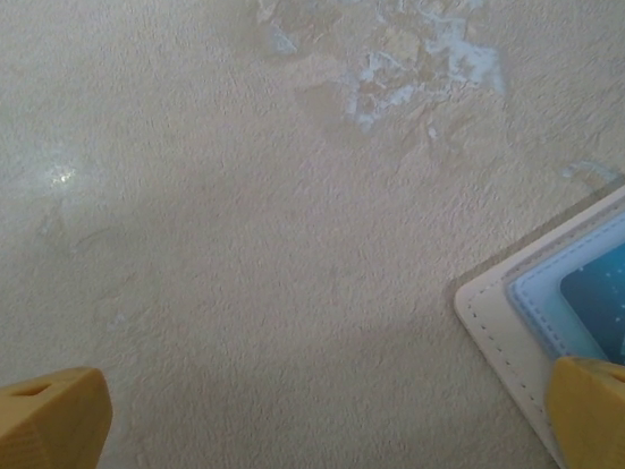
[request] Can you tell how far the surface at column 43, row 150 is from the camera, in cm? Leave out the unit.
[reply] 13.2
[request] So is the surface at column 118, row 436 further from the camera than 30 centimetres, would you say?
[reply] No
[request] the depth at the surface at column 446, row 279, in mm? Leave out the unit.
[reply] 106
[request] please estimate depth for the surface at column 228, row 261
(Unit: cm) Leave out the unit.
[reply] 11.6
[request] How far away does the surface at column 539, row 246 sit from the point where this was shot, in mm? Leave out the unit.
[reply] 103
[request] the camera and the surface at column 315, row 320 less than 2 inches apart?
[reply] No
